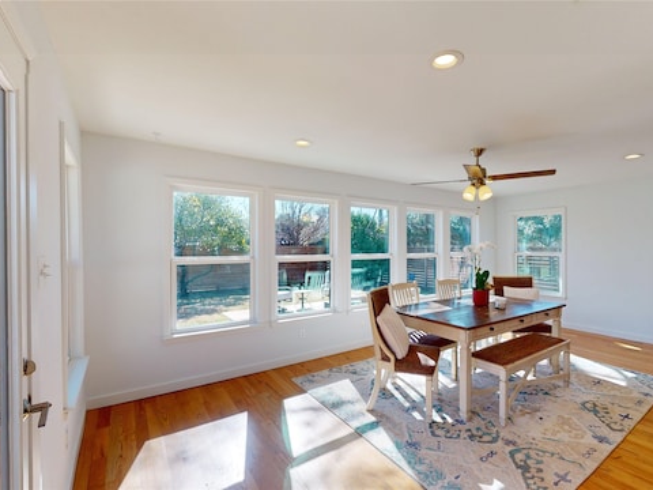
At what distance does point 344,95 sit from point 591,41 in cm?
132

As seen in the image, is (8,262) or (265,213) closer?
(8,262)

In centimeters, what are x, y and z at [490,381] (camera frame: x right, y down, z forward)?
(169, 140, 341)

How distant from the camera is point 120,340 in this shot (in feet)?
10.6

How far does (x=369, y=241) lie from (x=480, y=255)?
2531 mm

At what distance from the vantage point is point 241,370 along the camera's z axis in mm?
3799

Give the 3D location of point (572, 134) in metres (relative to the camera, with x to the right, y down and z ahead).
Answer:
(2.11, -0.95, 2.81)

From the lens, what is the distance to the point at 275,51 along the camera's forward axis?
1.76m

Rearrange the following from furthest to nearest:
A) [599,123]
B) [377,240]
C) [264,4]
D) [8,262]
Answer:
1. [377,240]
2. [599,123]
3. [264,4]
4. [8,262]

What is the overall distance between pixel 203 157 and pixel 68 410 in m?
2.42

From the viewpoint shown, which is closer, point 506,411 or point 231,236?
point 506,411

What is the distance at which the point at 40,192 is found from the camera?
1.51 m

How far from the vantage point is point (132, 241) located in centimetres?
327

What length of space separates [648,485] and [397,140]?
2.95m

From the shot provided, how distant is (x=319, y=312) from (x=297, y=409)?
1.56 meters

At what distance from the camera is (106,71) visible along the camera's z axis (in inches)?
80.3

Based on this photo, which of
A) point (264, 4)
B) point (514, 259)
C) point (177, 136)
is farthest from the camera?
point (514, 259)

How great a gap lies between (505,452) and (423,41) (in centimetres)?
258

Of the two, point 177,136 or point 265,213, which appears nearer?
point 177,136

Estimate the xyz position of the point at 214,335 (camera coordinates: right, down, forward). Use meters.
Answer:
(-1.14, 0.93, 3.66)

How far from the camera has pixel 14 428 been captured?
1128mm

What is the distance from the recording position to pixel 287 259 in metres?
4.18

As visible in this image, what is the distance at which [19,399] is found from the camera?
114cm
